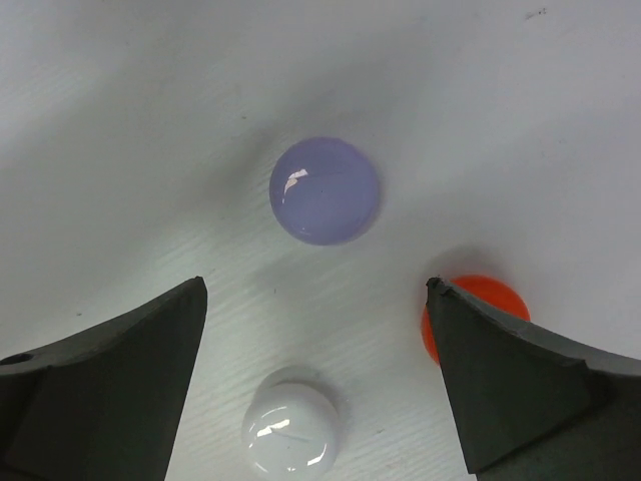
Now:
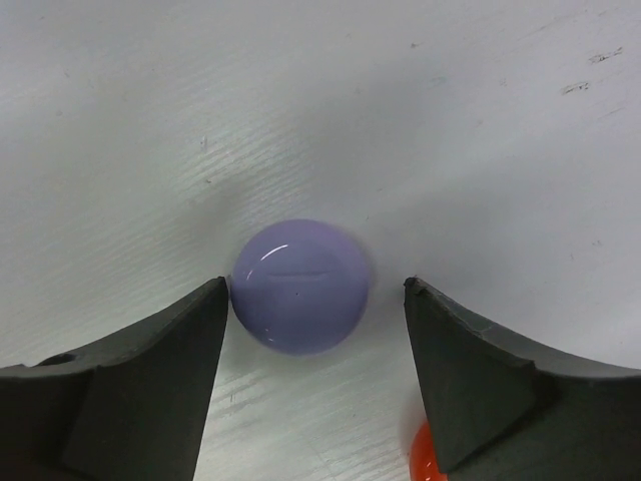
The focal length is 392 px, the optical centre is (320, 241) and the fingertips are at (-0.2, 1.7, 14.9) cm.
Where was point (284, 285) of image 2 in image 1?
[311, 185]
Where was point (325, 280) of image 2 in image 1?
[342, 185]
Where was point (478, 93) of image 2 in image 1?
[456, 27]
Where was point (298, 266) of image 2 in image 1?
[322, 171]
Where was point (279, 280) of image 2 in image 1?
[304, 186]
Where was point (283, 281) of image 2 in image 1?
[310, 183]
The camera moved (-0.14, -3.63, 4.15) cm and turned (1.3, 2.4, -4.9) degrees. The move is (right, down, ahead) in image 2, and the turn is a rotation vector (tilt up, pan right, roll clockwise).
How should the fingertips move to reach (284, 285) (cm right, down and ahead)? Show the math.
Match in image 1: (311, 185)
Lens distortion: small
Without the rotation = (311, 185) rotated by (-1.3, -2.4, 4.9) degrees = (299, 193)
Shift in y = 193 - 285 = -92 px
Pixels from centre = 193 - 241 = -48 px
Depth = (focal length * move down - pixels from centre * move ahead) / shift = (392 * (-3.63) - (-48) * 4.15) / (-92) = (-1422.96 - (-199.2)) / (-92) = -1223.76 / (-92) = 13.3 cm
Right of the camera = (x - centre x) * depth / focal length = (284 - 320) * 13.3 / 392 = -1.2 cm
Down from the camera = (y - centre y) * depth / focal length = (285 - 241) * 13.3 / 392 = 1.5 cm
Offset = (right, down, depth) - fingertips = (-1.2, 1.5, 13.3) - (-0.2, 1.7, 14.9) = (-1.0, -0.2, -1.6) cm
Between the fingers? maybe
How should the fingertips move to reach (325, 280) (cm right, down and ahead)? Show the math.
Match in image 1: (342, 185)
Lens distortion: small
Without the rotation = (342, 185) rotated by (-1.3, -2.4, 4.9) degrees = (330, 195)
Shift in y = 195 - 280 = -85 px
Pixels from centre = 195 - 241 = -46 px
Depth = (focal length * move down - pixels from centre * move ahead) / shift = (392 * (-3.63) - (-46) * 4.15) / (-85) = (-1422.96 - (-190.9)) / (-85) = -1232.06 / (-85) = 14.5 cm
Right of the camera = (x - centre x) * depth / focal length = (325 - 320) * 14.5 / 392 = 0.2 cm
Down from the camera = (y - centre y) * depth / focal length = (280 - 241) * 14.5 / 392 = 1.4 cm
Offset = (right, down, depth) - fingertips = (0.2, 1.4, 14.5) - (-0.2, 1.7, 14.9) = (0.4, -0.3, -0.4) cm
Between the fingers? yes
